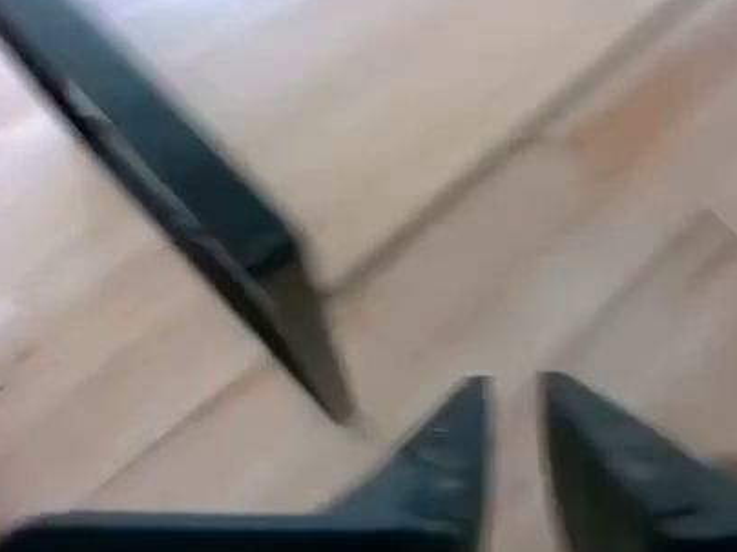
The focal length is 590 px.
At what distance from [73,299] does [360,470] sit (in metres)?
0.152

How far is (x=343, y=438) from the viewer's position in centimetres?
25.9

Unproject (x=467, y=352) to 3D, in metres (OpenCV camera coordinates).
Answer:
(0.046, 0.035, 0.269)

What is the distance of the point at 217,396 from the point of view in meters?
0.268

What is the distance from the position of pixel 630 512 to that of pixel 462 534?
0.018 meters

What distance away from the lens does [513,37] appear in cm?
33.0

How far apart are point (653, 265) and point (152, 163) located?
0.248m

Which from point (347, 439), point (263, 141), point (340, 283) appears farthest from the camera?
point (263, 141)

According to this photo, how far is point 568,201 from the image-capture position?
29.3 centimetres

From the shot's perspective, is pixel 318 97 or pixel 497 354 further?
pixel 318 97

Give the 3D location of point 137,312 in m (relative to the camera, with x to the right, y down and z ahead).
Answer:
(-0.103, 0.017, 0.284)

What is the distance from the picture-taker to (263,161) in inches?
12.15

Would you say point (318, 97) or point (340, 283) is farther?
point (318, 97)

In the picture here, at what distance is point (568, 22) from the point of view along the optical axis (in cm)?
33.3

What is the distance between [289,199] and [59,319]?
4.55 inches

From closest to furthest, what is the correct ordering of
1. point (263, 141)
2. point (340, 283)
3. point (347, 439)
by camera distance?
point (347, 439), point (340, 283), point (263, 141)

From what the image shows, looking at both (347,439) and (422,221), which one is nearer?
(347,439)

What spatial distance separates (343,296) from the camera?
0.923ft

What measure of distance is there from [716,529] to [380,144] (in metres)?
0.277

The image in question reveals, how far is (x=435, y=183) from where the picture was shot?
0.300 meters

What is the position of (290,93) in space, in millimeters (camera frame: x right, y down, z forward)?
(-39, -96, 322)

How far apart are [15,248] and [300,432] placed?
0.160 metres

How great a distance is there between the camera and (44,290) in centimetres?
29.0
